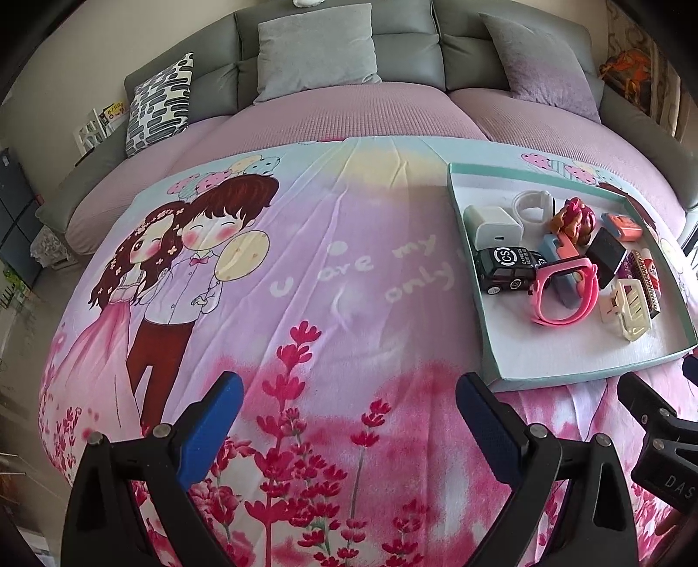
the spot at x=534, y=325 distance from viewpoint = 16.9 centimeters
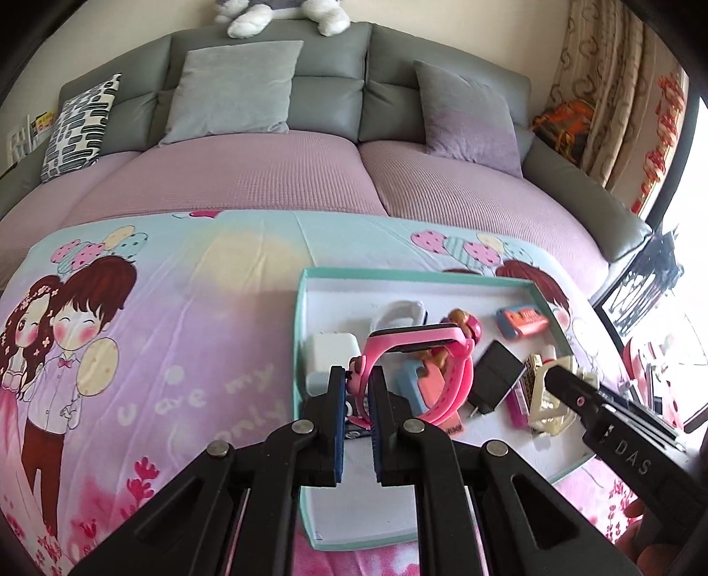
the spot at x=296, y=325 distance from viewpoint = 20.9 centimeters
